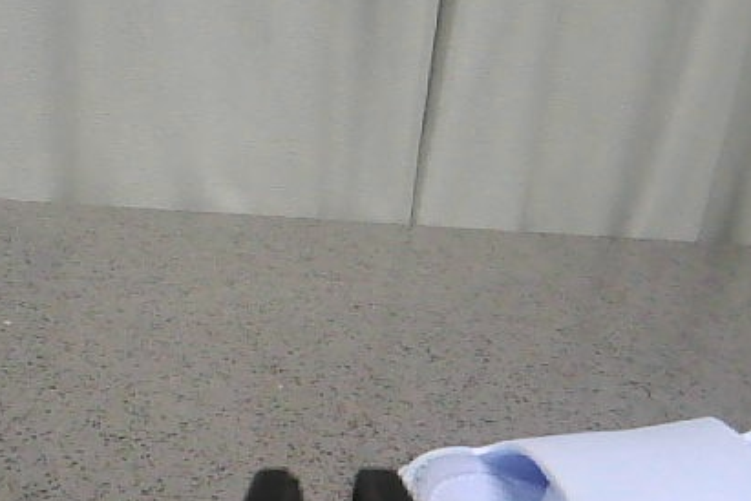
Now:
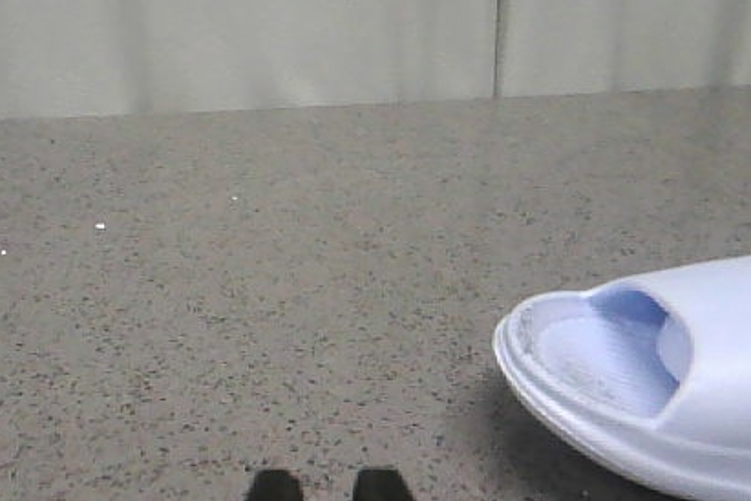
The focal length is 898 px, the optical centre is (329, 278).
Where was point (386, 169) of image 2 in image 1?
[301, 288]
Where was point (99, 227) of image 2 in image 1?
[5, 323]
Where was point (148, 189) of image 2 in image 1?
[61, 286]
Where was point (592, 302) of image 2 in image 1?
[484, 460]
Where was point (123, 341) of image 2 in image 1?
[15, 453]
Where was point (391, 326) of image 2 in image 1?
[290, 459]
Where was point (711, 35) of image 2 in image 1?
[614, 189]
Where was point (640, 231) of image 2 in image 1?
[535, 379]
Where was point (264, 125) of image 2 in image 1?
[185, 228]
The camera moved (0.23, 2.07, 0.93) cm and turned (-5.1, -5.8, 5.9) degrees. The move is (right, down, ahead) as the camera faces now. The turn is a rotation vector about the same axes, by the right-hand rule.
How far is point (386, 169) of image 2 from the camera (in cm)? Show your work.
In image 1: (301, 288)
Lens distortion: small
With the camera's turn undone = (301, 288) rotated by (5.1, 5.8, -5.9) degrees = (389, 206)
Disparity in y = 206 − 169 = 37 px
Pixels from centre = 206 − 278 = -72 px
Depth = (focal length × move down − pixels from centre × move ahead) ÷ disparity = (898 × 2.07 − (-72) × 0.93) ÷ 37 = (1858.86 − (-66.96)) ÷ 37 = 1925.82 ÷ 37 = 52.0 cm
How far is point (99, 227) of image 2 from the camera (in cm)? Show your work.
In image 1: (5, 323)
Lens distortion: small
With the camera's turn undone = (5, 323) rotated by (5.1, 5.8, -5.9) degrees = (107, 270)
Disparity in y = 270 − 227 = 43 px
Pixels from centre = 270 − 278 = -8 px
Depth = (focal length × move down − pixels from centre × move ahead) ÷ disparity = (898 × 2.07 − (-8) × 0.93) ÷ 43 = (1858.86 − (-7.44)) ÷ 43 = 1866.3 ÷ 43 = 43.4 cm
